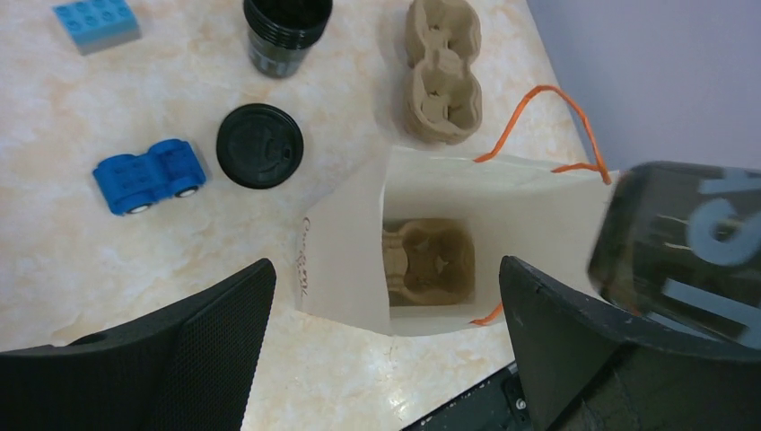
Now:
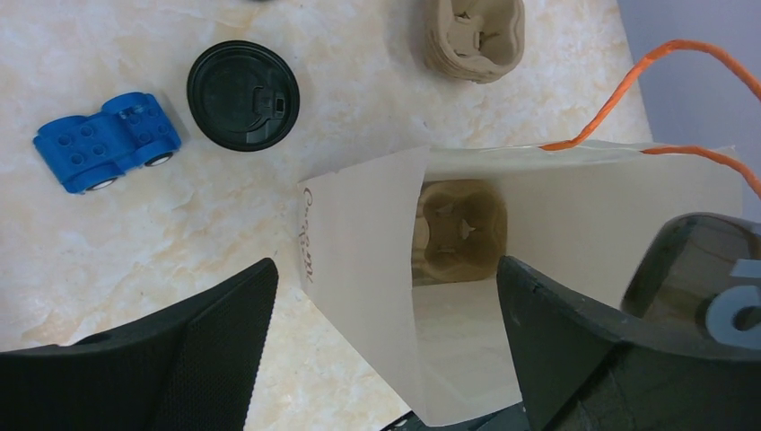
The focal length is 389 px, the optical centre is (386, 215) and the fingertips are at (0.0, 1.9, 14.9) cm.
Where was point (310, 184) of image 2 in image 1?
[308, 213]
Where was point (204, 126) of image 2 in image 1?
[225, 166]
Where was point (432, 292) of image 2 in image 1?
[411, 312]
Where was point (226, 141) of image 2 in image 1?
[242, 179]
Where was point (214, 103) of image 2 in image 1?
[235, 149]
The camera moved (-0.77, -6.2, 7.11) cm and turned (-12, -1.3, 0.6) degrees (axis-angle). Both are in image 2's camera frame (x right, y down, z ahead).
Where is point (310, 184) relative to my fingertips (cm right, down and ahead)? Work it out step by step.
Match in image 1: (308, 213)
Lens distortion: small
With the camera's turn undone = (308, 213) rotated by (12, 1.3, -0.6) degrees = (315, 131)
Disparity in y = 131 - 184 = -53 px
Pixels from centre = 131 - 215 = -84 px
Depth = (focal length · move down - pixels from centre · move ahead) / disparity = (389 · (-6.2) - (-84) · 7.11) / (-53) = (-2411.8 - (-597.24)) / (-53) = -1814.56 / (-53) = 34.2 cm
Right of the camera = (x - centre x) · depth / focal length = (310 - 386) · 34.2 / 389 = -6.7 cm
Down from the camera = (y - centre y) · depth / focal length = (184 - 215) · 34.2 / 389 = -2.7 cm
Offset = (right, down, depth) - fingertips = (-6.7, -2.7, 34.2) - (0.0, 1.9, 14.9) = (-6.7, -4.6, 19.3) cm
Would closing now pinch that exact spot? no
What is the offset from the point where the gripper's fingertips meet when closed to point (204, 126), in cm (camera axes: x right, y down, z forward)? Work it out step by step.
Match in image 1: (225, 166)
Lens distortion: small
With the camera's turn undone = (225, 166) rotated by (12, 1.3, -0.6) degrees = (227, 82)
Disparity in y = 82 - 126 = -44 px
Pixels from centre = 82 - 215 = -133 px
Depth = (focal length · move down - pixels from centre · move ahead) / disparity = (389 · (-6.2) - (-133) · 7.11) / (-44) = (-2411.8 - (-945.63)) / (-44) = -1466.17 / (-44) = 33.3 cm
Right of the camera ≈ -15.7 cm
Down from the camera ≈ -7.7 cm
Offset = (right, down, depth) - fingertips = (-15.7, -7.7, 33.3) - (0.0, 1.9, 14.9) = (-15.7, -9.6, 18.4) cm
Would closing now pinch that exact spot? no
